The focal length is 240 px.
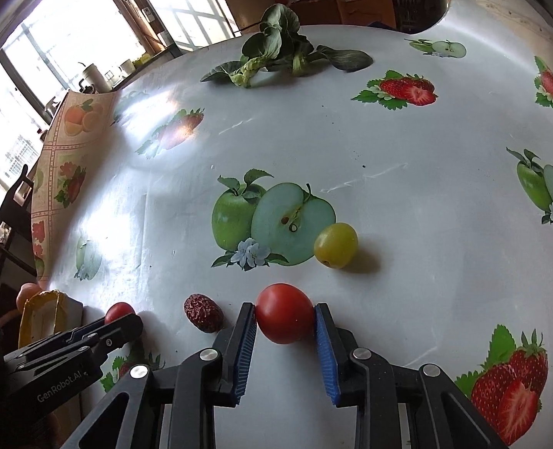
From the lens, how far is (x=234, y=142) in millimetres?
207

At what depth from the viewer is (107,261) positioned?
0.688ft

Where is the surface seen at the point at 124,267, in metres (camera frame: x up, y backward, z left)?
(-0.038, -0.195, 0.150)

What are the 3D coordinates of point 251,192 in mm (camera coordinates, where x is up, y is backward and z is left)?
(24, -177, 19)

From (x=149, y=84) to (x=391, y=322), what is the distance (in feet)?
1.54

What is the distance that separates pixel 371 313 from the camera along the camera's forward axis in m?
0.11

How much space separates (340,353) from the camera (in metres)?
0.07

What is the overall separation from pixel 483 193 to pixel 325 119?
5.64 inches

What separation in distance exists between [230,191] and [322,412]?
16.4 centimetres

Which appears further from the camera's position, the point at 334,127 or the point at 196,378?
the point at 334,127

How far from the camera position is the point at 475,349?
0.252ft

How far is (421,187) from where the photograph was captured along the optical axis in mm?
138

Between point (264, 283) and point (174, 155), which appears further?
point (174, 155)

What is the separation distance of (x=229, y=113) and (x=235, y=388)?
24.4cm

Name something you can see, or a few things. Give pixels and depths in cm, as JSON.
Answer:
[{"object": "wrinkled red date", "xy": [202, 312], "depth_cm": 13.3}, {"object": "yellow-green grape", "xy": [335, 245], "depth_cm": 12.4}]

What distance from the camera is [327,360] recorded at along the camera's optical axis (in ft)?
0.26

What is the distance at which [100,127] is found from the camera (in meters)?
0.33
